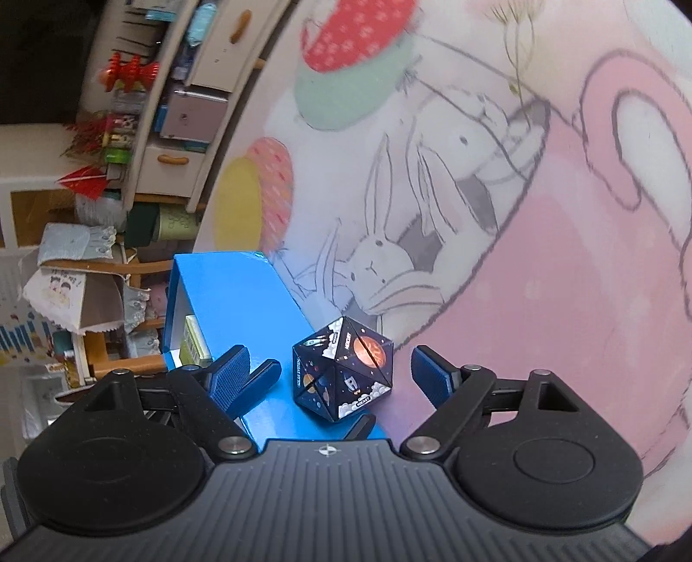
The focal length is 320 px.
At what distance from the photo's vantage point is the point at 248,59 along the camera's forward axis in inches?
40.04

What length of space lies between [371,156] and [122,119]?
1.34 meters

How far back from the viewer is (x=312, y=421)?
205 mm

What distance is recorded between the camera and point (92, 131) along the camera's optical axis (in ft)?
3.54

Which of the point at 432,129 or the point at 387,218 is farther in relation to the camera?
the point at 387,218

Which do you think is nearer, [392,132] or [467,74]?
[467,74]

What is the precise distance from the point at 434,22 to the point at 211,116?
121.7cm

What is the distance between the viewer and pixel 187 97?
101.3 cm

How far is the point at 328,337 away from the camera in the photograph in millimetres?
201

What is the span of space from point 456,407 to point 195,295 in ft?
0.74

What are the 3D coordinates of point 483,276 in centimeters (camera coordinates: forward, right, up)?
(16.2, 8.3, -0.2)

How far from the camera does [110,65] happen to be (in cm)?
77.6

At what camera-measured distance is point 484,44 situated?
0.14 meters

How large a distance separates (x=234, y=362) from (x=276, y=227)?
0.678 ft

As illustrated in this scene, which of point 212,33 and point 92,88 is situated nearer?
point 212,33

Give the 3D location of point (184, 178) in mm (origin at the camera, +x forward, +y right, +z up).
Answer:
(1332, -677, 438)

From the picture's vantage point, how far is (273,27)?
948 mm

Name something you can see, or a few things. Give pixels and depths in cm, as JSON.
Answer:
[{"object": "cube", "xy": [344, 374], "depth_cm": 18.5}, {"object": "blue box", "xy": [234, 303], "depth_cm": 25.8}, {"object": "rug", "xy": [541, 281], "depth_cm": 13.8}]
